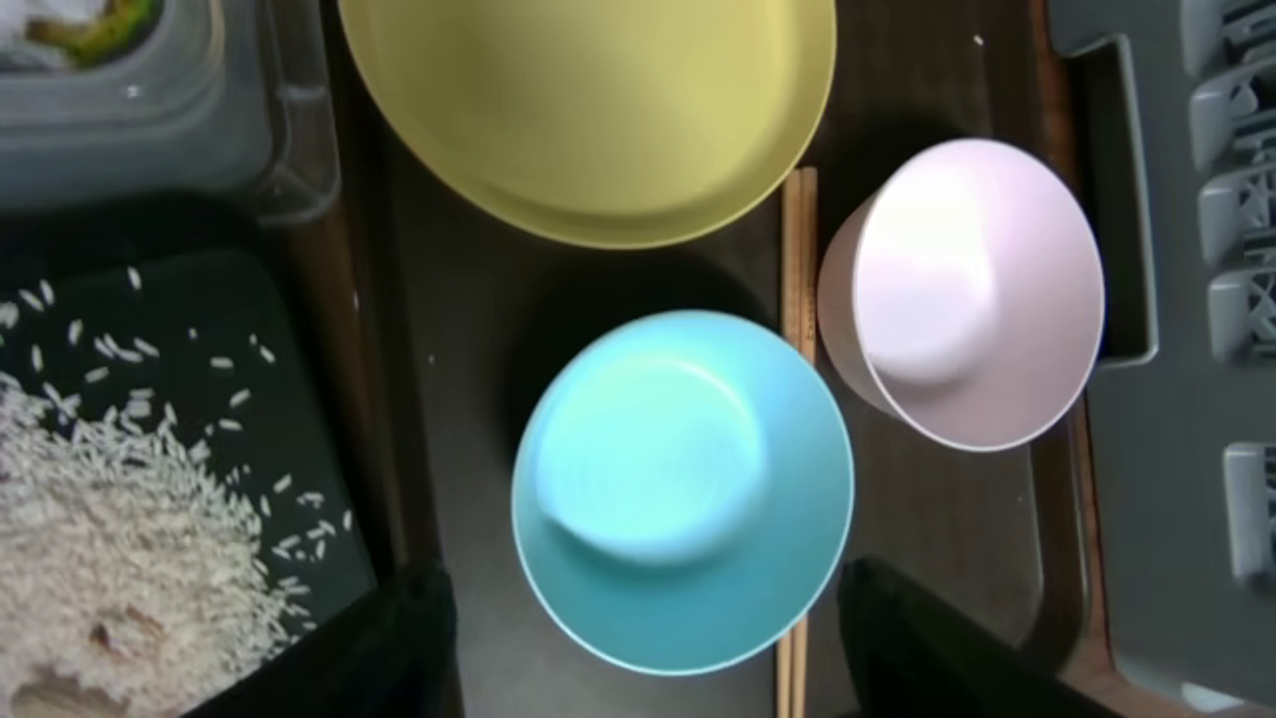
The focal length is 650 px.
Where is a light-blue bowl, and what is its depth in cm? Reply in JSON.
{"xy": [684, 475], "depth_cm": 25.9}
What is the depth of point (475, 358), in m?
0.239
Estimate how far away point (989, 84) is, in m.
0.304
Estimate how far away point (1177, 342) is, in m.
0.282
